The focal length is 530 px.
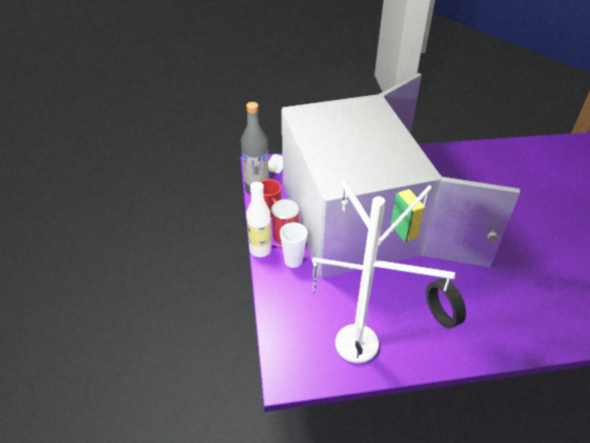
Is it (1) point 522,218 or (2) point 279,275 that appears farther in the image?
(1) point 522,218

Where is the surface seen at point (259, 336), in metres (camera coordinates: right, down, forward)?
(-0.083, 0.275, 1.288)

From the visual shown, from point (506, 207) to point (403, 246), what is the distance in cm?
28.4

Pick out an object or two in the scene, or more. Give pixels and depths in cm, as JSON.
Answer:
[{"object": "bottle", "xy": [254, 149], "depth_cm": 151.6}, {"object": "can", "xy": [283, 216], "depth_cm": 142.3}]

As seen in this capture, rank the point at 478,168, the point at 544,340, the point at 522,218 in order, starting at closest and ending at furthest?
the point at 544,340
the point at 522,218
the point at 478,168

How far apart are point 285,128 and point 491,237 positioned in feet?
2.03

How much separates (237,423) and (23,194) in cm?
153.7

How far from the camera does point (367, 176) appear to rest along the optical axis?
50.30 inches

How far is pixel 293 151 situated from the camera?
1.43 metres

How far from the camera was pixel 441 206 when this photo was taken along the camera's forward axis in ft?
4.36

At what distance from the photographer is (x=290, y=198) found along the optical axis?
159.2 cm

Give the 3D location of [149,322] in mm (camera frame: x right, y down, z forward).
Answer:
(-544, 378, 2042)

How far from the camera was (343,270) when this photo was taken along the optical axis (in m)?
1.42

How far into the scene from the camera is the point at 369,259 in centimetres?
103.4

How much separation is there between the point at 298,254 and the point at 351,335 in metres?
0.26

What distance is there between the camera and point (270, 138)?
2868mm

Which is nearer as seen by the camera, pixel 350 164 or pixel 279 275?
pixel 350 164

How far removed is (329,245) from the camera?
1.33 m
